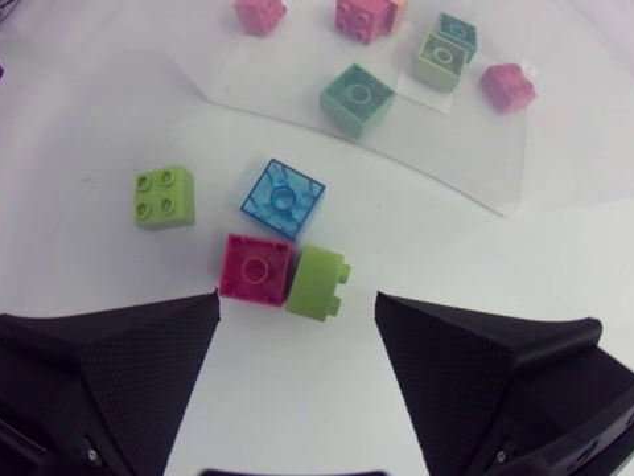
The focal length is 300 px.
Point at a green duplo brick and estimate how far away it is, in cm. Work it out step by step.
Location: (322, 270)
Edge pixels: (309, 316), (328, 252)
Size in the image = √((328 − 309)² + (316 − 252)²) = 67 px
Actual size ≈ 3.0 cm
Distance from the camera = focal length × actual size ÷ size in the image = 300 × 3.0 ÷ 67 = 13.4 cm
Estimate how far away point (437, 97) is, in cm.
17.9
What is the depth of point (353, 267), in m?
0.162
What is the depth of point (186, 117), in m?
0.185
